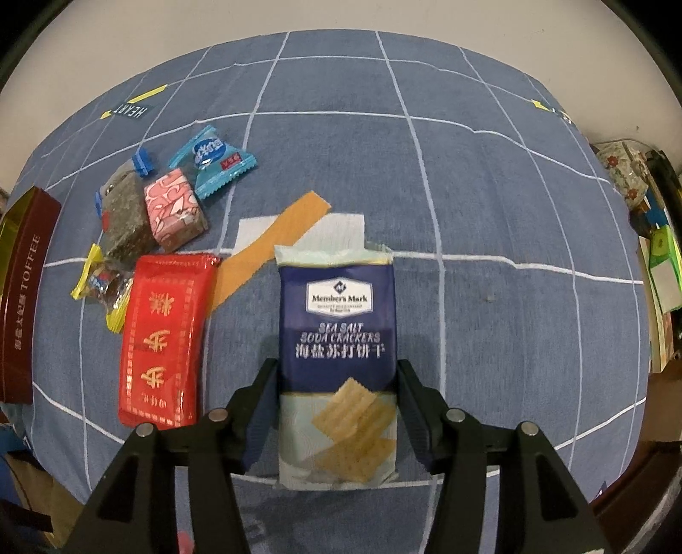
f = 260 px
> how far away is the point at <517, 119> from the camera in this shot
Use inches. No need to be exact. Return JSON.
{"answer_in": 7}
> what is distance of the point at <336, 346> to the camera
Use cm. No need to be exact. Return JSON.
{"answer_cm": 11}
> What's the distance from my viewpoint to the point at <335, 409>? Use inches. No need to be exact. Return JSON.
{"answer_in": 4}
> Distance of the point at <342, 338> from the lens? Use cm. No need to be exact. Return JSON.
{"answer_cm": 11}
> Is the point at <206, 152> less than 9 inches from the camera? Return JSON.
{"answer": true}
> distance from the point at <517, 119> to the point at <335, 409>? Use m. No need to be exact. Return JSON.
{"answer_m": 0.32}
